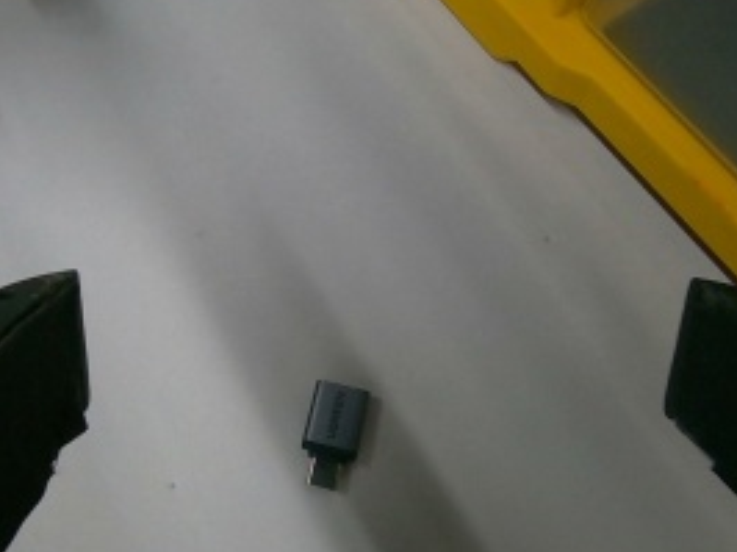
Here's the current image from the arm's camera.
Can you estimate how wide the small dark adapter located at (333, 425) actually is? ~1.4 cm.
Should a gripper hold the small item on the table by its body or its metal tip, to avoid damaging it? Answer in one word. Body
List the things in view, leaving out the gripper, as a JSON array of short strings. ["adapter", "yellow object with a grey panel", "pale tabletop"]
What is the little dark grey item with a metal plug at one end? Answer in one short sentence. It is a small USB adapter.
